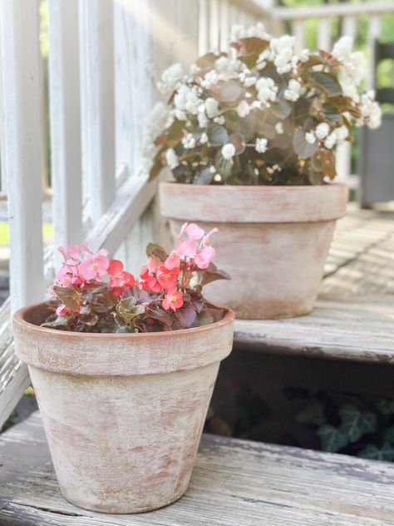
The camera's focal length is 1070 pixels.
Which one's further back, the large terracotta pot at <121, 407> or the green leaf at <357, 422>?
the green leaf

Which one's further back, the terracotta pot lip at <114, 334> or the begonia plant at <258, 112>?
the begonia plant

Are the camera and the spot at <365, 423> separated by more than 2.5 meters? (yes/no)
no

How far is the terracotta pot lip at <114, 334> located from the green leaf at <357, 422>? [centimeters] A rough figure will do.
40 centimeters

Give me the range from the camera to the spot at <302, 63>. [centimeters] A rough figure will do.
125 centimeters

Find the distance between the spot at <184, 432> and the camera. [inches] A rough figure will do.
41 inches

